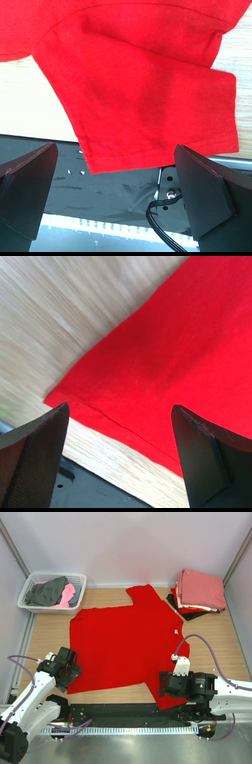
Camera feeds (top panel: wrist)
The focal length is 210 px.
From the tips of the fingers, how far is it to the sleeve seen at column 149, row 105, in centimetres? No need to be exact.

Looks like 8cm.

